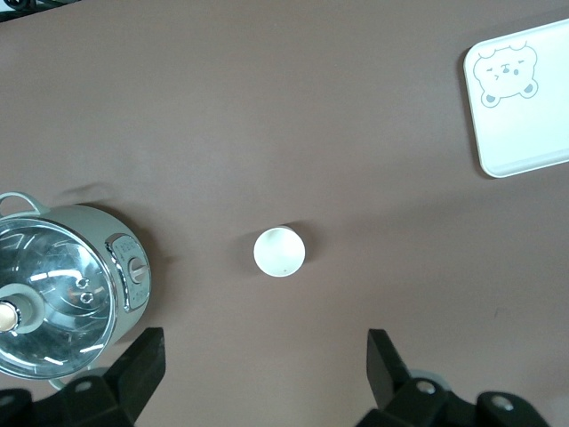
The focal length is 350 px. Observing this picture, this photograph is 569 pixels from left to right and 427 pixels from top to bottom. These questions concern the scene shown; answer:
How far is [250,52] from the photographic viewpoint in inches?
22.22

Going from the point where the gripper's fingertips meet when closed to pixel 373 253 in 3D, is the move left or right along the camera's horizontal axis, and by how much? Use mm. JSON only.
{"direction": "right", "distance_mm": 162}

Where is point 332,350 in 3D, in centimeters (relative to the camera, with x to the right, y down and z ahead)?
(8.2, 24.4, 62.9)

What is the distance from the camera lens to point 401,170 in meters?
0.584

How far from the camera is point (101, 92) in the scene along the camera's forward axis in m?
0.578

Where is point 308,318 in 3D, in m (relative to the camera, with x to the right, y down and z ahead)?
(0.039, 0.183, 0.622)

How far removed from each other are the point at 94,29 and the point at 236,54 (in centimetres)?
23.8

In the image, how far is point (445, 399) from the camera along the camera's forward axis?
0.100 m

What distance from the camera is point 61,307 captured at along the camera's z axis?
542 millimetres

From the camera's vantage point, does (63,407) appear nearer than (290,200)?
Yes

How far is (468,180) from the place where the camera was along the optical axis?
584 millimetres

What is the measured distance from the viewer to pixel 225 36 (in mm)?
562

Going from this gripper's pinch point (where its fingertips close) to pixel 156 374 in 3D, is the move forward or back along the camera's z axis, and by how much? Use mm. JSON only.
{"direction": "back", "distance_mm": 22}

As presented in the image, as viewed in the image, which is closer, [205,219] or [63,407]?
[63,407]

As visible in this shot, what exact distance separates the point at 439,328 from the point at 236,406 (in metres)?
0.404

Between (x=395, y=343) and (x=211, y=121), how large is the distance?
510 millimetres

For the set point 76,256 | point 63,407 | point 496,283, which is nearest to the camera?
point 63,407

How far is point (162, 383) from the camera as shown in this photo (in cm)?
64.6

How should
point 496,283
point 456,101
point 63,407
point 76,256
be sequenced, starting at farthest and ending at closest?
point 496,283, point 456,101, point 76,256, point 63,407

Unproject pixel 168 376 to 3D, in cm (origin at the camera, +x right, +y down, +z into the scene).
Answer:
(-22.3, 30.0, 64.4)

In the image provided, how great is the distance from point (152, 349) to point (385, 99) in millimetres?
544

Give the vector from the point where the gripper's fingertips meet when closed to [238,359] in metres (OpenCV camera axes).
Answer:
(-0.080, 0.201, 0.471)

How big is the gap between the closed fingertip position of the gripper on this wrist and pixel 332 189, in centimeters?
45.0

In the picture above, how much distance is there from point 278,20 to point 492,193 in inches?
18.10

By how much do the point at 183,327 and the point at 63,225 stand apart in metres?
0.272

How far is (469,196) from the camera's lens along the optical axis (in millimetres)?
587
